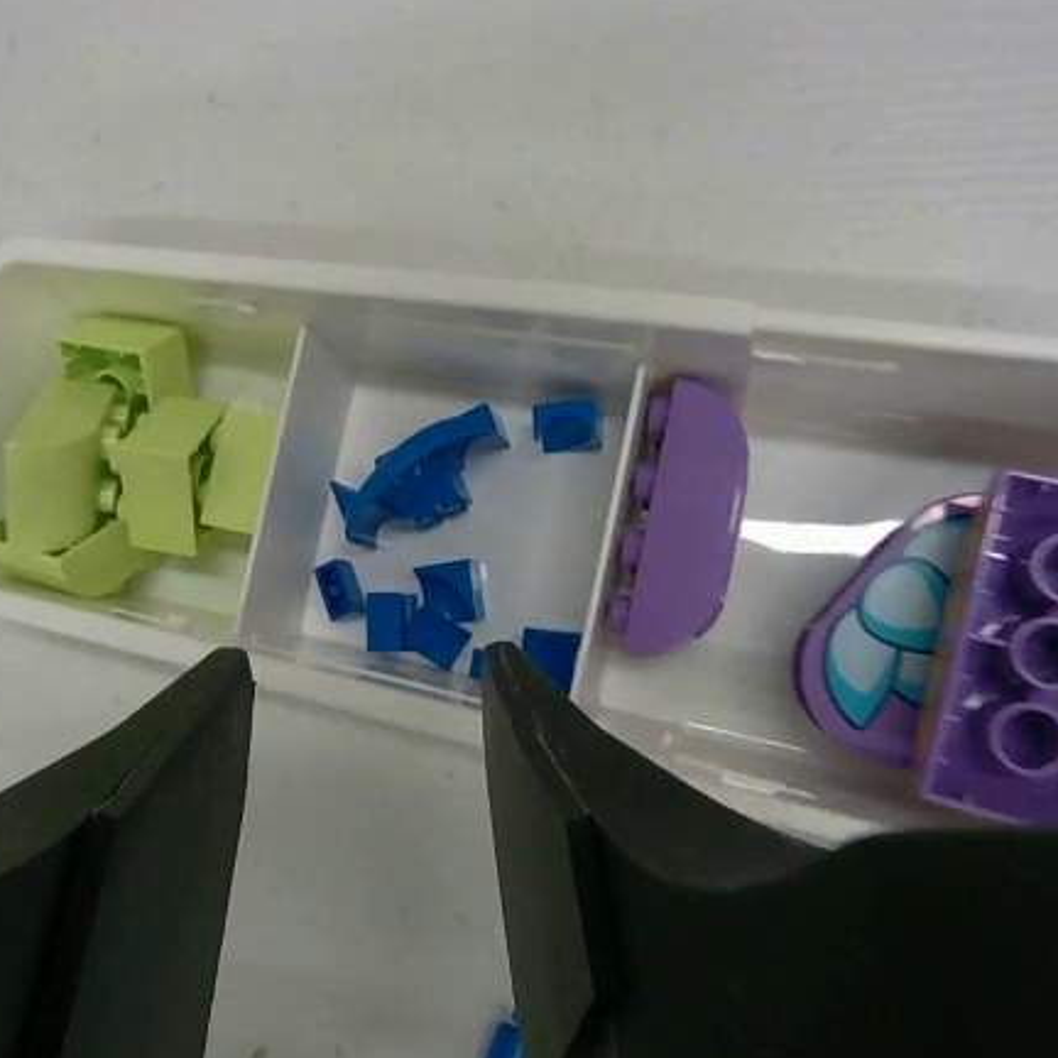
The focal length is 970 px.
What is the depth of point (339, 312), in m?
0.235
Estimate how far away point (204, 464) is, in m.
0.261
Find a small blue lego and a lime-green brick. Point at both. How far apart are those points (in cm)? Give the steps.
Small blue lego: pixel (566, 424), depth ≈ 24.8 cm
Lime-green brick: pixel (243, 437), depth ≈ 25.4 cm
Offset in the image plane ≈ 8.4 cm
Depth offset = 25.4 − 24.8 = 0.6 cm
Total distance = √(offset in the image plane² + depth offset²) = √(8.4² + 0.6²) = 8.4 cm
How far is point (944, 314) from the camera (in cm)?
23.7
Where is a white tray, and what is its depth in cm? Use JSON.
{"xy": [875, 417], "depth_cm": 22.2}
